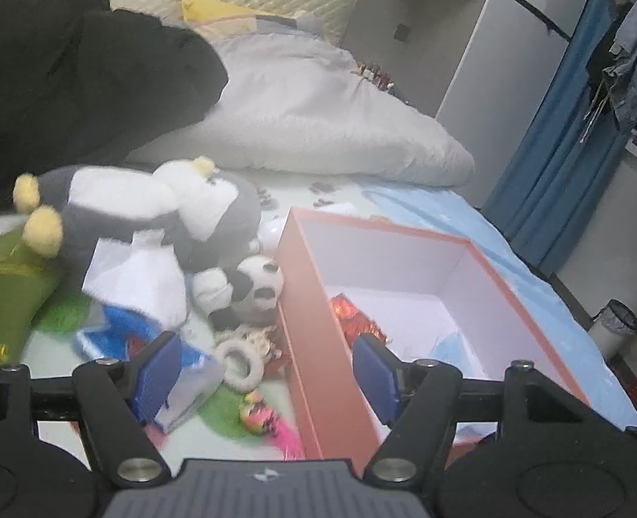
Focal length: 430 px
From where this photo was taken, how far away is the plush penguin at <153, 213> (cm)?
47.4 centimetres
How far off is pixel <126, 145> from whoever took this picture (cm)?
57.7 centimetres
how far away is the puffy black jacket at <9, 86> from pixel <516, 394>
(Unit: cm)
66.9 centimetres
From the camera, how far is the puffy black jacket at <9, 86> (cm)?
46.3 centimetres
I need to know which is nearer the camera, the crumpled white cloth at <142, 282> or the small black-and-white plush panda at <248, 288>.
The crumpled white cloth
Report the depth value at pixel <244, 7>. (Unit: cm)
156.9 centimetres
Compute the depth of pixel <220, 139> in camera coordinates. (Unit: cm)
69.9 centimetres
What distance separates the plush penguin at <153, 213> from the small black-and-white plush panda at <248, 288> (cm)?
14.2 centimetres
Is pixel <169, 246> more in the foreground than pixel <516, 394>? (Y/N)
N
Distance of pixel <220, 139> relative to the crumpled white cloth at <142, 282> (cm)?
36.7 centimetres
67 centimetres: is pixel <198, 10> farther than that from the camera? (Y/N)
Y
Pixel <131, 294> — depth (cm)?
39.4 centimetres
